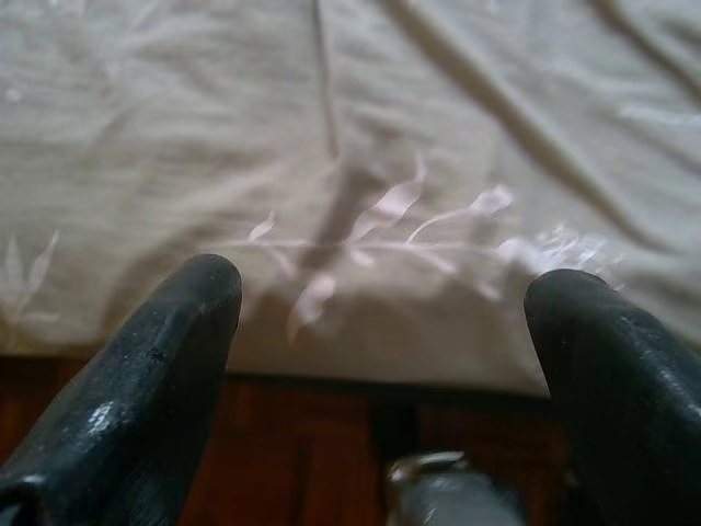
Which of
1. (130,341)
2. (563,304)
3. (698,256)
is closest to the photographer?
(130,341)

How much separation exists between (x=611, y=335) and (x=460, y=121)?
0.226 meters

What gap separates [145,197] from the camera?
0.872ft

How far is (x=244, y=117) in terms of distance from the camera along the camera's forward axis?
0.898 feet

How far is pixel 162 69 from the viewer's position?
28.2 cm

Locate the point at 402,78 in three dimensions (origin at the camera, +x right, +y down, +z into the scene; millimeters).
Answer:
(32, -117, 277)

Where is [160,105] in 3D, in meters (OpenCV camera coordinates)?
(-0.121, -0.099, 0.277)

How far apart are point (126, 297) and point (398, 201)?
17.1cm

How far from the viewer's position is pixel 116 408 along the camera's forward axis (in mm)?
55

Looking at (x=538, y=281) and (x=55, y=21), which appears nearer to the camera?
(x=538, y=281)

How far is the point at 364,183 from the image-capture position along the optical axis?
263 mm

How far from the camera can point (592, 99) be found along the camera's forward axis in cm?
27.6

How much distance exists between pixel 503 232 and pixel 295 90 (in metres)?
0.155

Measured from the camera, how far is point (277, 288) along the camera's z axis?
0.831 feet

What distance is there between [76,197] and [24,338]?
96 mm

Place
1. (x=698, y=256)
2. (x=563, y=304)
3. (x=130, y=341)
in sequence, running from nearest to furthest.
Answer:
(x=130, y=341) → (x=563, y=304) → (x=698, y=256)

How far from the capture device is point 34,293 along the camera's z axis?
0.268m

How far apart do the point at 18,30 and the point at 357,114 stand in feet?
0.767

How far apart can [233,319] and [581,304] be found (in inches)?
2.84

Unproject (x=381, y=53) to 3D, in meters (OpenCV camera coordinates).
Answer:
(0.019, -0.134, 0.280)

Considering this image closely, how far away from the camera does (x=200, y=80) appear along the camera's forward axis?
0.279 meters

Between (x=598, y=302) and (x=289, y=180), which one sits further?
(x=289, y=180)

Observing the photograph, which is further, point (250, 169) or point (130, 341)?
point (250, 169)
